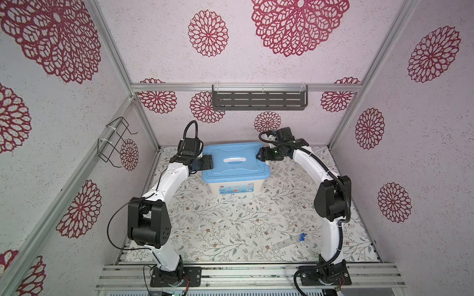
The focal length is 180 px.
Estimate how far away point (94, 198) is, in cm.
73.6
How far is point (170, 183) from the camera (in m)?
0.543
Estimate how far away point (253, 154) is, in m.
0.961
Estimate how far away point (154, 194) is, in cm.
49.8
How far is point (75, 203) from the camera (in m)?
0.641
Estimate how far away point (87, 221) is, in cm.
69.6
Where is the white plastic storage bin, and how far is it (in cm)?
(249, 186), 94.6 cm
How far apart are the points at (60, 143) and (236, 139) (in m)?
0.876
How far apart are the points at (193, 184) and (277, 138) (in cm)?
53.9
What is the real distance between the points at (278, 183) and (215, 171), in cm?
39.0
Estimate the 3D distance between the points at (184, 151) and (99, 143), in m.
0.349
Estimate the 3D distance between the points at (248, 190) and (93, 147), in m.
0.707
